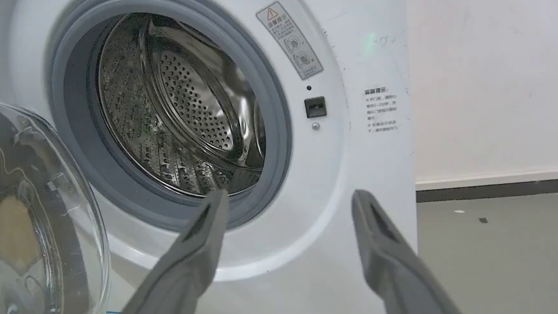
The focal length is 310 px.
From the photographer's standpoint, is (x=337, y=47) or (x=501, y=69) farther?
(x=501, y=69)

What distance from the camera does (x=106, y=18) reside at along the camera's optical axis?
357mm

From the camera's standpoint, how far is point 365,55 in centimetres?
30.0

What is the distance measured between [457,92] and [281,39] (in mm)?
630

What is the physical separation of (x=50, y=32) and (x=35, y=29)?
0.023 metres

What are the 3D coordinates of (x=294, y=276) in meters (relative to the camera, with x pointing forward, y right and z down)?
(0.451, 0.023, 0.178)

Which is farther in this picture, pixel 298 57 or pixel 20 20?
pixel 20 20

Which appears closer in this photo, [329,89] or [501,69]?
[329,89]

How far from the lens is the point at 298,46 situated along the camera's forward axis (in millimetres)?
329

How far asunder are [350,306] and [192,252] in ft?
1.453

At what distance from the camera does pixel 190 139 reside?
2.579 feet

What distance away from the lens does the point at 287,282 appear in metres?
0.459

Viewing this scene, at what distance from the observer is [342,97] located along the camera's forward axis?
1.091 ft

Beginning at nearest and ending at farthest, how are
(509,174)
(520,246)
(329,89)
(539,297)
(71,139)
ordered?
(329,89), (71,139), (539,297), (520,246), (509,174)

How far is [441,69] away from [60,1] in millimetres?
760

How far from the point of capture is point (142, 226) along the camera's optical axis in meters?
0.506

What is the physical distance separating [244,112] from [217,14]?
0.457 metres

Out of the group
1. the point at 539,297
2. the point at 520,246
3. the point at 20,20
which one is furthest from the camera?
the point at 520,246

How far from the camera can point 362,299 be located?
44.2 cm

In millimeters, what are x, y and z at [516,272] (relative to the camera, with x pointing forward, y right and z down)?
(632, 511, 247)

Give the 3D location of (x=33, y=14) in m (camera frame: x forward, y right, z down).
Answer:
(0.381, -0.297, -0.173)

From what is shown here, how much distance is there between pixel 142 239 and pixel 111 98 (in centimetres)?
24.3

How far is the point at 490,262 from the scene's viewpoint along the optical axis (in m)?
0.673
